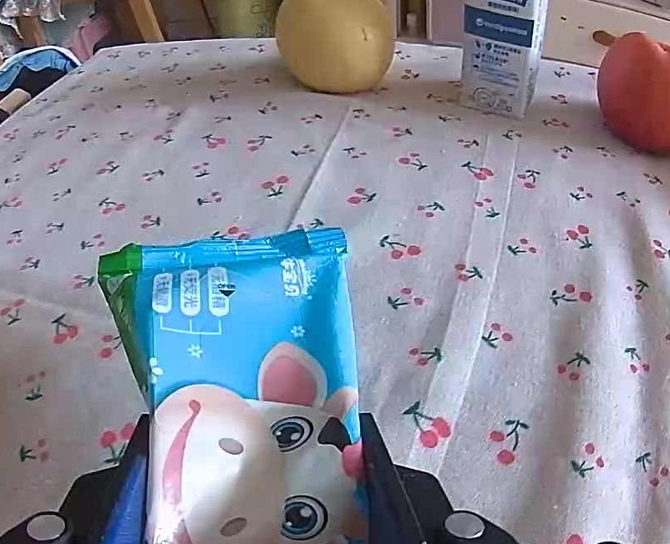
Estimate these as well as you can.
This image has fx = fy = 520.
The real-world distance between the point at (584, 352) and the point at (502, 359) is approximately 35 mm.
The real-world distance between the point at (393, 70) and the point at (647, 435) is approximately 295 mm.
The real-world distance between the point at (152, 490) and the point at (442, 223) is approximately 179 mm.
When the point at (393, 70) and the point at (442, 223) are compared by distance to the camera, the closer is the point at (442, 223).
